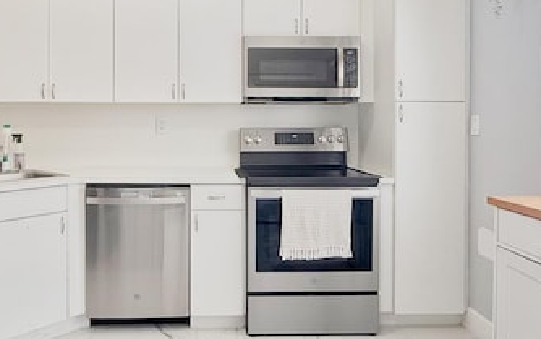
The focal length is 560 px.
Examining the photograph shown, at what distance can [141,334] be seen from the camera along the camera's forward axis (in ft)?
10.3

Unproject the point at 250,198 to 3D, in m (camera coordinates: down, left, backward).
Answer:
(0.17, 0.12, -3.19)

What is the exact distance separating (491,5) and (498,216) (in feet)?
4.28

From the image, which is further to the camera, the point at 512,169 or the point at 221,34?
the point at 221,34

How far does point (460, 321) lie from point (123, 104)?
8.21 ft

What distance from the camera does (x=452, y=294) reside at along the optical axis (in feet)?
11.0

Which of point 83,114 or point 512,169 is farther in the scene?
point 83,114

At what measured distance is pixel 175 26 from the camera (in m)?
3.47

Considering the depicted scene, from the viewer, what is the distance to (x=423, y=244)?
333 cm

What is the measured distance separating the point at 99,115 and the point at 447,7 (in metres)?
2.27

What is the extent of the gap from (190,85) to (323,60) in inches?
32.9

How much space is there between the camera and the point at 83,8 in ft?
11.1

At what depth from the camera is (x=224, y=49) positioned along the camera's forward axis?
11.5 ft

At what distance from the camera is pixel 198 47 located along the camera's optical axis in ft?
11.5

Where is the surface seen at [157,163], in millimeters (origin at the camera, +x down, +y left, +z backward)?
(-44, 775, -3796)

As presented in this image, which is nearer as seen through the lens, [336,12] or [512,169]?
[512,169]

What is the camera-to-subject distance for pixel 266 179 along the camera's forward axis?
10.4ft

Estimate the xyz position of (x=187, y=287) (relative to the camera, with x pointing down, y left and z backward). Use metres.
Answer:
(0.69, 0.49, -3.24)

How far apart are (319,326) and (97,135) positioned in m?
1.91

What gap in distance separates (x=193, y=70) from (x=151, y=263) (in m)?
1.22

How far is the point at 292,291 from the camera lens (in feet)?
10.5
